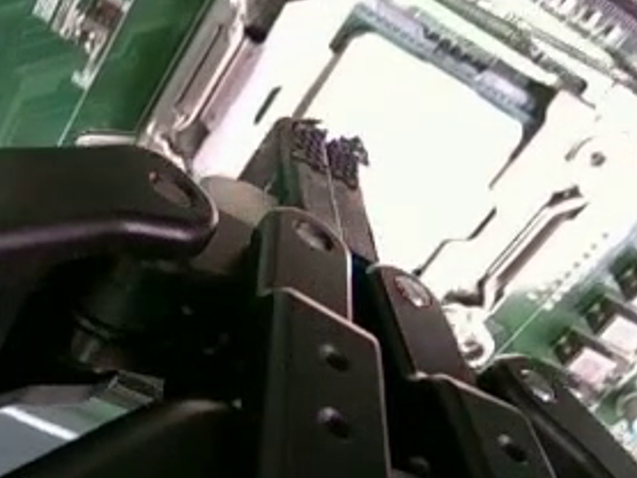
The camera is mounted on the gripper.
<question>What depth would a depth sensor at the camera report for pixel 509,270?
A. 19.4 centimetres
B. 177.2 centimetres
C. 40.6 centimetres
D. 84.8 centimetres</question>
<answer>A. 19.4 centimetres</answer>
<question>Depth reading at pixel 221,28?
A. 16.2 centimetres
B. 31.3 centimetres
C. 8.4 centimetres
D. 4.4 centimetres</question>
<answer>A. 16.2 centimetres</answer>
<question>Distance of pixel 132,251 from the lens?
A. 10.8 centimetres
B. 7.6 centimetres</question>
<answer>A. 10.8 centimetres</answer>
